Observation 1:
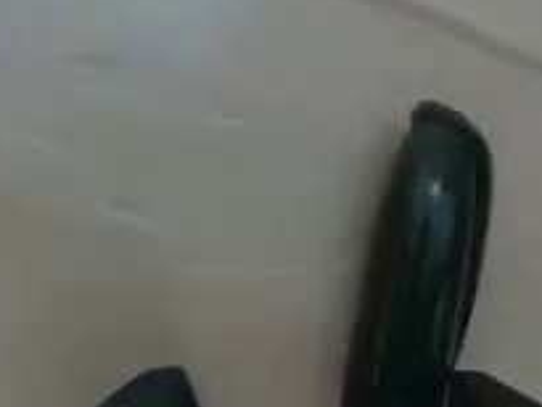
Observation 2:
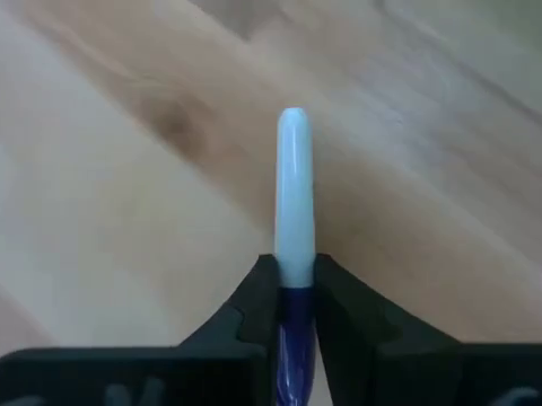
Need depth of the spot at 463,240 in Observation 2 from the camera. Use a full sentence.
The spot at 463,240 in Observation 2 lies at roughly 11.1 centimeters from the camera.

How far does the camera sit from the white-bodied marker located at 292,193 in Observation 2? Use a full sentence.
The camera's distance to the white-bodied marker located at 292,193 in Observation 2 comes out to 10.3 centimeters.

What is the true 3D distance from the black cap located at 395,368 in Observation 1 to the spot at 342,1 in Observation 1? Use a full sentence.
From the black cap located at 395,368 in Observation 1 to the spot at 342,1 in Observation 1 it is 4.0 centimeters.

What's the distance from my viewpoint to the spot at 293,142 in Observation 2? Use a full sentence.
The estimated depth of the spot at 293,142 in Observation 2 from the camera is 10.6 centimeters.

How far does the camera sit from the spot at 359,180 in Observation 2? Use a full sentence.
Judging by eye, the spot at 359,180 in Observation 2 is 11.6 centimeters from the camera.

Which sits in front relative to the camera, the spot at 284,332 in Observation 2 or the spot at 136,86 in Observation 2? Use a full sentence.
Of the spot at 284,332 in Observation 2 and the spot at 136,86 in Observation 2, the one in front from the camera's view is the spot at 284,332 in Observation 2.

